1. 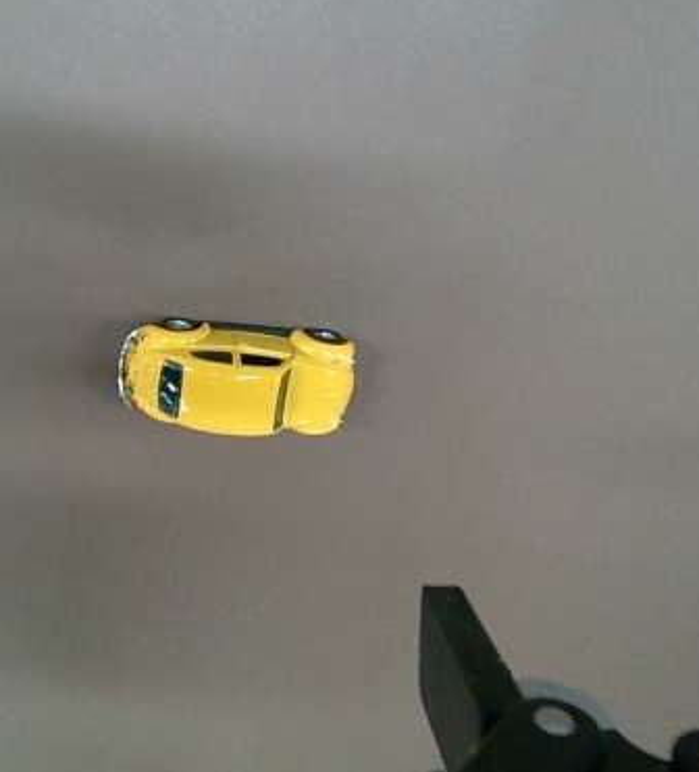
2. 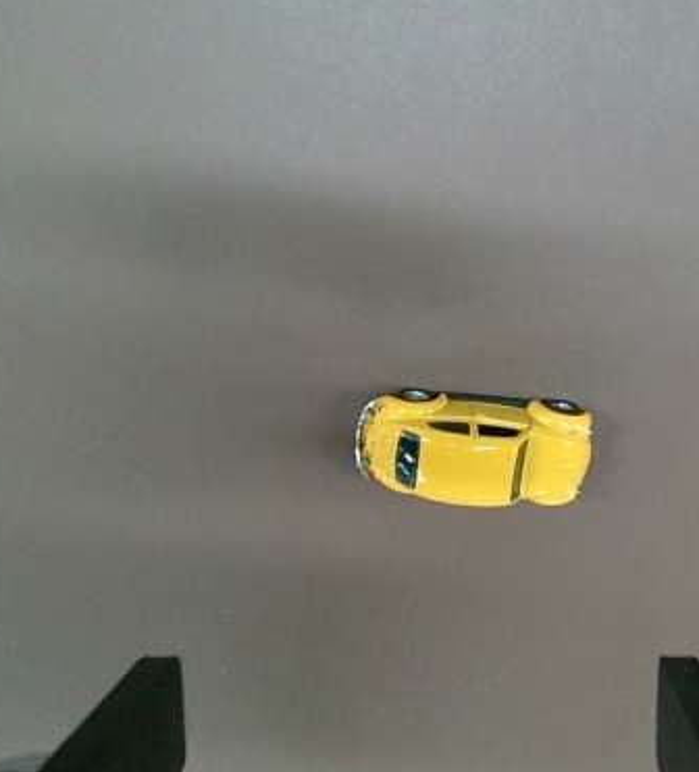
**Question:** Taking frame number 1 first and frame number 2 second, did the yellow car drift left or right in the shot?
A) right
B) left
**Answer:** A

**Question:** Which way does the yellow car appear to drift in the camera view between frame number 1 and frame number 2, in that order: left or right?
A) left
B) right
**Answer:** B

